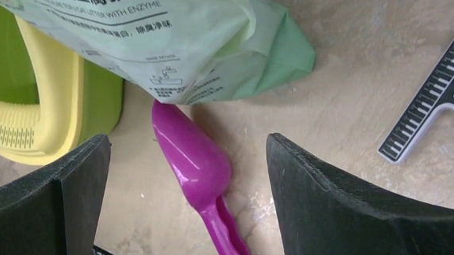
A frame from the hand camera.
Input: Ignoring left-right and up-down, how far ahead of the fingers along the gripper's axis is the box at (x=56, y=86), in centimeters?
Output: about 16.1 centimetres
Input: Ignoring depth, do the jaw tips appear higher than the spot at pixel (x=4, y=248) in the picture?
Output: yes
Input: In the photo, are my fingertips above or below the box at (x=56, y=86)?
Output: below
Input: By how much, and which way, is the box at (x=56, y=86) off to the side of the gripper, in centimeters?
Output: left: 14.3 centimetres
